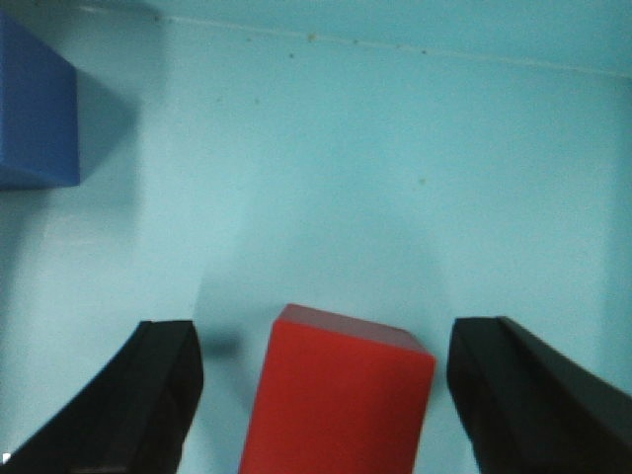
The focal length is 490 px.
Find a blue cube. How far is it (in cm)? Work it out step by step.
Location: (34, 110)
Opposite edges: (39, 39), (39, 189)
Size in the image = 189 - 39 = 150 px
True size ≈ 4.0 cm
Distance = focal length × true size / size in the image = 490 × 4.0 / 150 = 13.1 cm
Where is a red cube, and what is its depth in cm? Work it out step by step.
Location: (337, 395)
Opposite edges: (257, 386), (421, 423)
Size in the image = √((421 - 257)² + (423 - 386)²) = 168 px
True size ≈ 3.7 cm
Distance = focal length × true size / size in the image = 490 × 3.7 / 168 = 10.8 cm
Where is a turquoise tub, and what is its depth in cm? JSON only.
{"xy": [345, 149], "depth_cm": 14.7}
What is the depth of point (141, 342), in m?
0.10
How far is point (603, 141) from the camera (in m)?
0.15
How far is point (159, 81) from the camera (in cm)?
14.8
